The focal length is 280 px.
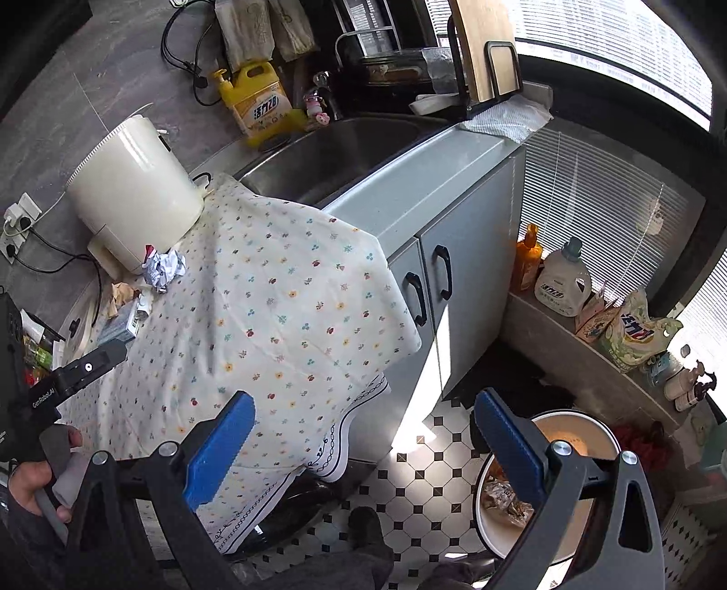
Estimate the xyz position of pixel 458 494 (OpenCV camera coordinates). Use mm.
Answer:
(344, 668, 811)

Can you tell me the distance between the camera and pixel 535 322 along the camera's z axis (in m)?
0.764

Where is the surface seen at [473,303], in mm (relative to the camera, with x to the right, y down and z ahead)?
(244, -16, 589)

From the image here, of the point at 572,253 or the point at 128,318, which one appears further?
the point at 572,253

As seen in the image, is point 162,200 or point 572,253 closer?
point 162,200

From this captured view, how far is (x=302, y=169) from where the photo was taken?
57.7 centimetres

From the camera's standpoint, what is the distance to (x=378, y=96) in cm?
45.1

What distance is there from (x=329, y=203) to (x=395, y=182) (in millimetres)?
83

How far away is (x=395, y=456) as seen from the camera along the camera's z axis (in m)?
0.959

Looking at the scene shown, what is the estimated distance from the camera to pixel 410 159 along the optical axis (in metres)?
0.331

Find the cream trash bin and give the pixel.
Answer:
[495, 526]

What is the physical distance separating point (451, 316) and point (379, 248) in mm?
324

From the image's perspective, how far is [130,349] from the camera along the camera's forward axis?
29.8 centimetres

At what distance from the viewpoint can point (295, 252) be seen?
0.894 feet

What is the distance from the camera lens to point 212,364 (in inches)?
9.00

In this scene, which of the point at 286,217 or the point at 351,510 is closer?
the point at 286,217

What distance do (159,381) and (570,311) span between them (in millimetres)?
920

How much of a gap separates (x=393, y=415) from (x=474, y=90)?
2.270ft
